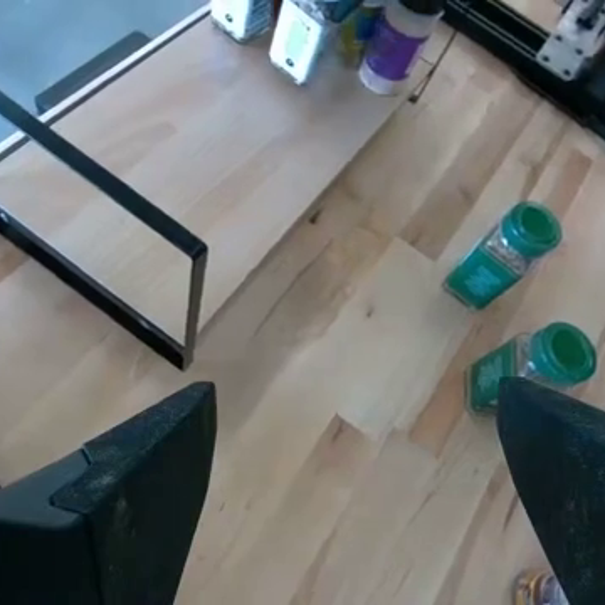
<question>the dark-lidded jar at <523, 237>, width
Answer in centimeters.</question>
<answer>Something like 4.3 centimeters.</answer>
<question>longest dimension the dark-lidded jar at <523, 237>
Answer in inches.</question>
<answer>close to 4.3 inches</answer>
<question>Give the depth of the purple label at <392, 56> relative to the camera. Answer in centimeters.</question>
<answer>48.8 centimeters or so.</answer>
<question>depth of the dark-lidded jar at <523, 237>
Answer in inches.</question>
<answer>Somewhere near 16.2 inches.</answer>
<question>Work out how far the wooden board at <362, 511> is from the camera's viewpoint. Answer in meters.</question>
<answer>Roughly 0.400 meters.</answer>
